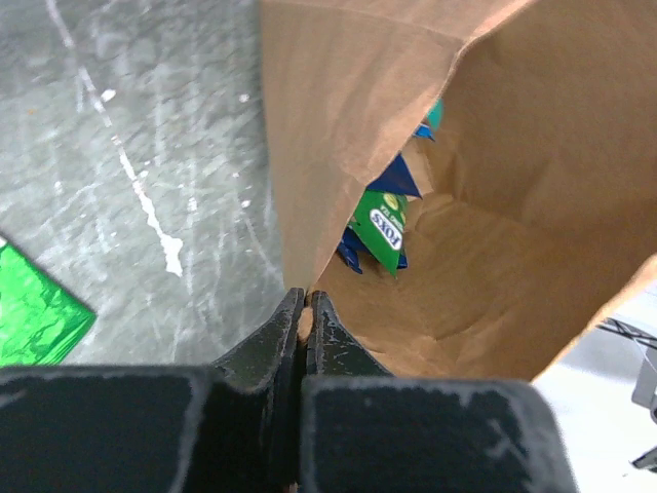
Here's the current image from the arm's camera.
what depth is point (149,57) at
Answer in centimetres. 29.9 centimetres
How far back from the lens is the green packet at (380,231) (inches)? 11.9 inches
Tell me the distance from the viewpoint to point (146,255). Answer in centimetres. 32.8 centimetres
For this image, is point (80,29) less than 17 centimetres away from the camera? Nope
